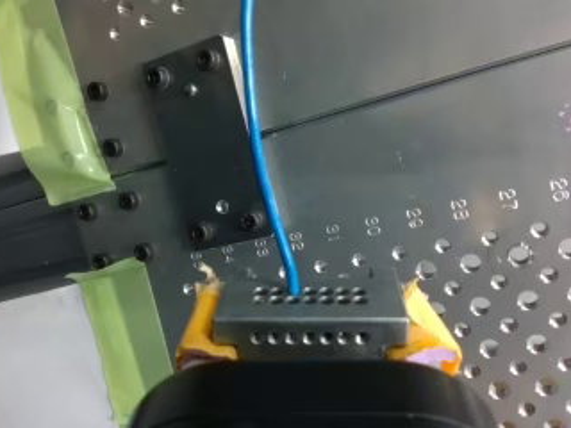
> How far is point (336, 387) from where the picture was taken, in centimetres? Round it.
8 cm
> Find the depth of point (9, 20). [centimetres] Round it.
31 cm
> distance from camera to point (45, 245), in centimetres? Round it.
34 cm
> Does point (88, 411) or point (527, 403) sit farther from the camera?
point (88, 411)
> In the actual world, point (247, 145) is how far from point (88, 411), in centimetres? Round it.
21 cm
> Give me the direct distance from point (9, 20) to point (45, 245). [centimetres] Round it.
13 cm
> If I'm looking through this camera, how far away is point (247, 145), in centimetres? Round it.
26 cm
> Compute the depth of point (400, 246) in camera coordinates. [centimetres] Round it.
25 cm
